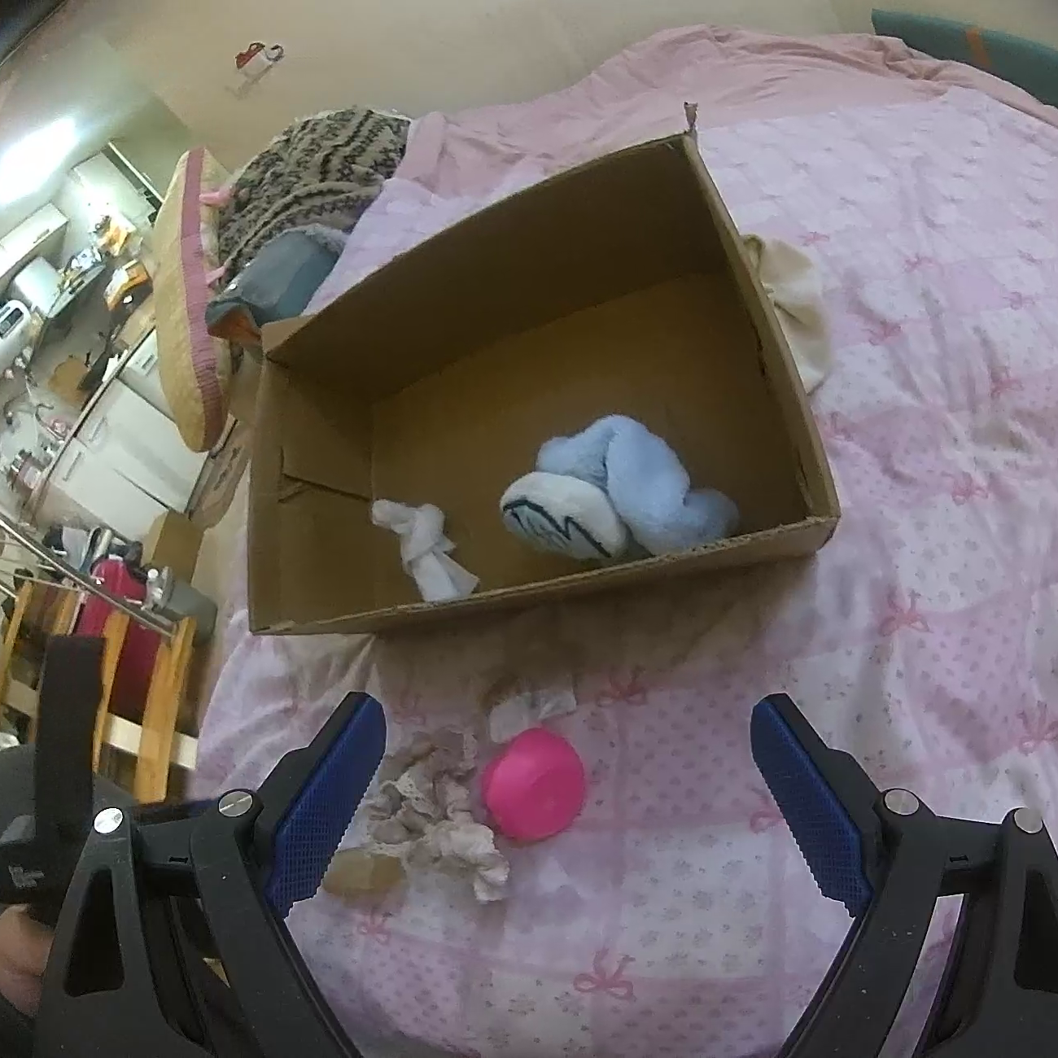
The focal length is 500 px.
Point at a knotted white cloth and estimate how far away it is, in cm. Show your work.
Position in the image: (428, 548)
Opposite edges: (401, 561), (444, 534)
Size in pixels = sqrt((444 - 401)**2 + (561 - 534)**2) = 51 px
True size ~ 3.1 cm
Distance = focal length * true size / size in pixels = 500 * 3.1 / 51 = 30.4 cm
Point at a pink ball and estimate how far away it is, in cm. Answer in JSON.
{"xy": [534, 782], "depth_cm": 18.6}
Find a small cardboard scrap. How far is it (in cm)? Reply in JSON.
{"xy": [365, 873], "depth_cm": 21.1}
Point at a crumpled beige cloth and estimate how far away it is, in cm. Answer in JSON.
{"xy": [436, 822], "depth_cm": 19.9}
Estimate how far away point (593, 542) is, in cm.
19.4
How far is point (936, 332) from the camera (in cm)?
23.1
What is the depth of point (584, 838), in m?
0.193
